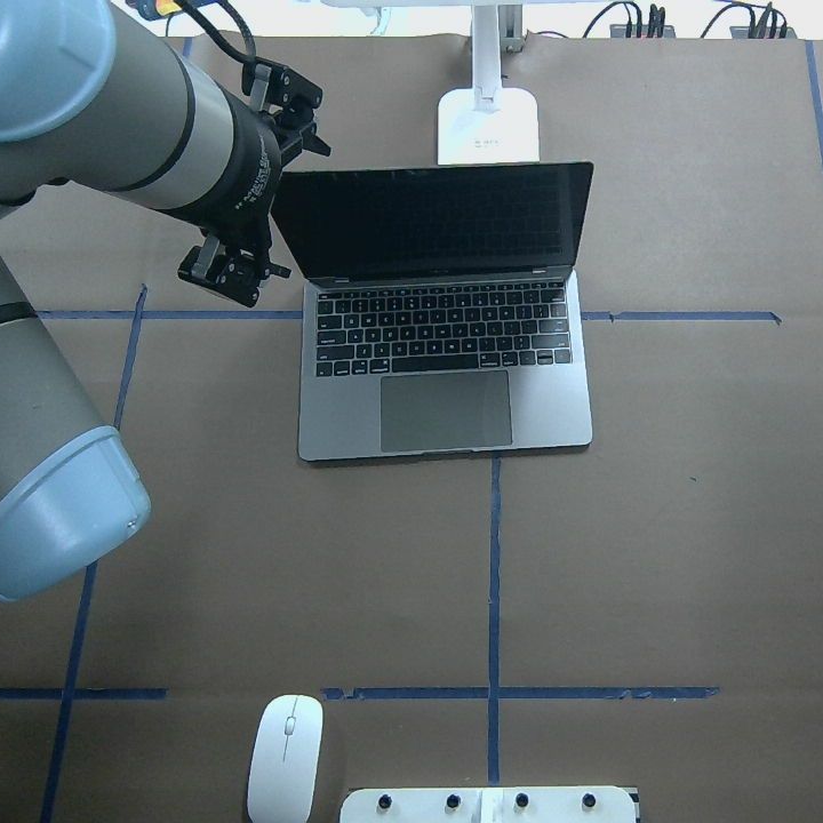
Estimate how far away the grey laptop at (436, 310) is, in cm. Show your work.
Edge pixels: (300, 314), (573, 306)
Real size ≈ 30.3 cm
Size in pixels = √((573 − 300)² + (314 − 306)²) = 273 px
Focal length ≈ 800 px
Distance from the camera = focal length × real size ÷ size in pixels = 800 × 30.3 ÷ 273 = 88.8 cm
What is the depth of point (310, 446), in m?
0.833
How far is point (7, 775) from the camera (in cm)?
72.6
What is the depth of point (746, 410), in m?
0.860
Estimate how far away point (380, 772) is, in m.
0.732
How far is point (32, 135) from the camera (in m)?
0.293
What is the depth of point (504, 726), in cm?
74.7
